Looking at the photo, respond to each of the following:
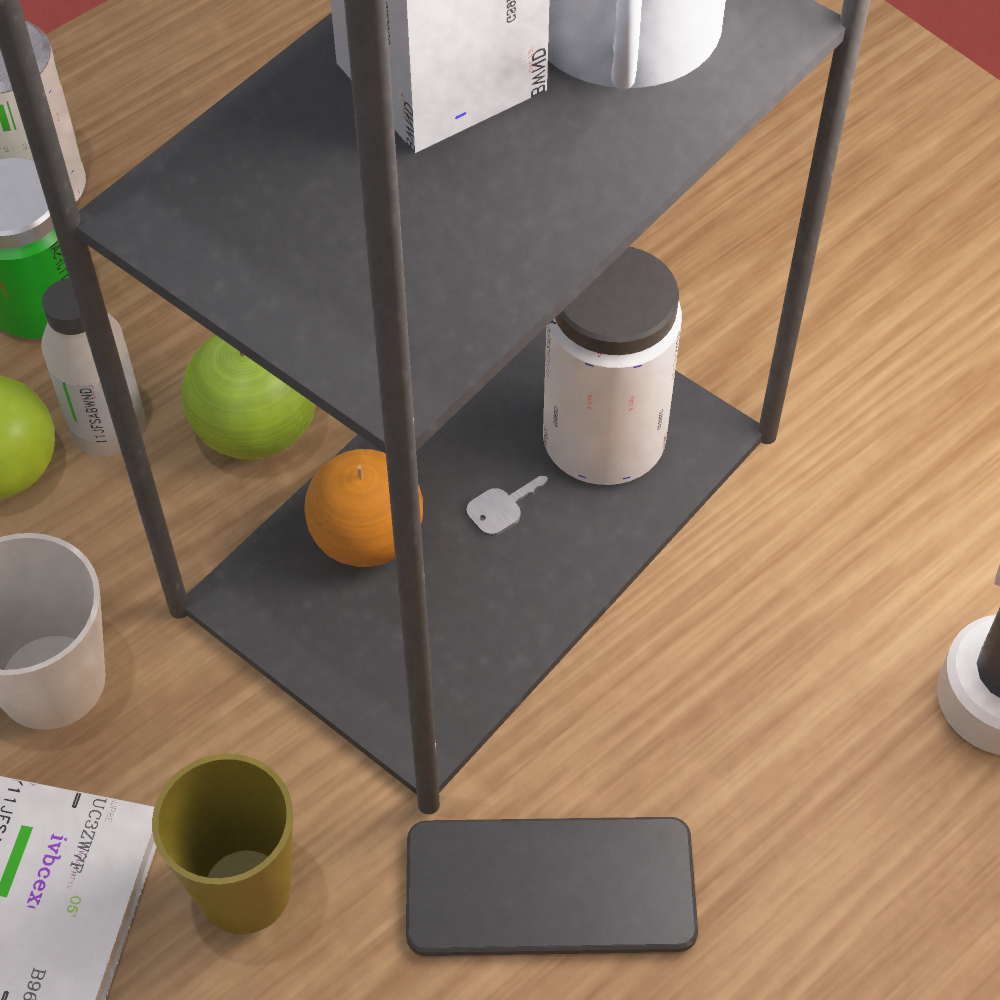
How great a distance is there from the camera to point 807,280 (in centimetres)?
98.2

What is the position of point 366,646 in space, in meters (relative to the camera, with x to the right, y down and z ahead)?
(-0.074, 0.081, 1.022)

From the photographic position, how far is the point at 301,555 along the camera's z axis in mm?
1055

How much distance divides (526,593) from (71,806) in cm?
27.2

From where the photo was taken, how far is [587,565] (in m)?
1.05

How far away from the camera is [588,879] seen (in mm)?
947

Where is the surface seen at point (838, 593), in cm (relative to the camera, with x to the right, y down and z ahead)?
(19.2, 5.3, 105.0)

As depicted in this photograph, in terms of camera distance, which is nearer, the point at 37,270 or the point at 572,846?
the point at 572,846

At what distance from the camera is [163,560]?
989 mm

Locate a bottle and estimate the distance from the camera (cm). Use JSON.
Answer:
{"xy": [82, 374], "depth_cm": 103.5}

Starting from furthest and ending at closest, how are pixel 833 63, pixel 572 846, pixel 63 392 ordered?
pixel 63 392, pixel 572 846, pixel 833 63

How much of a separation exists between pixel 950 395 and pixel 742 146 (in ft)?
0.77

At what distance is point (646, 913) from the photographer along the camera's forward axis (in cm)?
93.7

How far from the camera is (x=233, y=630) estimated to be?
3.372ft

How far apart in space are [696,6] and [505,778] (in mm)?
418

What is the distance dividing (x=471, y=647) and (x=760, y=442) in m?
0.22

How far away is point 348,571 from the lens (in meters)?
1.05

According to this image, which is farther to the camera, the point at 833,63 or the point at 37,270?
the point at 37,270

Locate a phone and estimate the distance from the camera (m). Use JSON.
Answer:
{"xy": [550, 886], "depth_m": 0.945}
